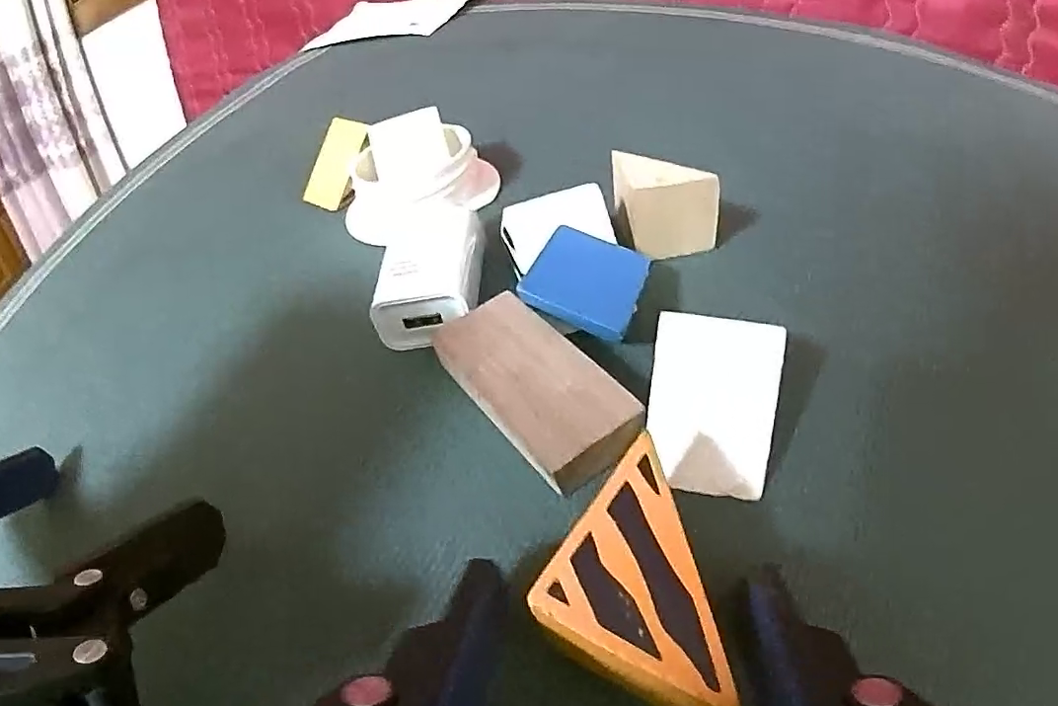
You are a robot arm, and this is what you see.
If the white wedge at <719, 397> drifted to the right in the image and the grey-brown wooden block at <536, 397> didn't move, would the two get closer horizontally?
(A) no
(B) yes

A

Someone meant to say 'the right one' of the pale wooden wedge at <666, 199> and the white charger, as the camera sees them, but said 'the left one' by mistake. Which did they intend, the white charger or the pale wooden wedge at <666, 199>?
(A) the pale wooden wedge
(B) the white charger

A

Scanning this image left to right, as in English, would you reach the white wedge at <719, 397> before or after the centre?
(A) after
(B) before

A

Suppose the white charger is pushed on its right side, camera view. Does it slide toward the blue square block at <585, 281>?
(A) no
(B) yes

A

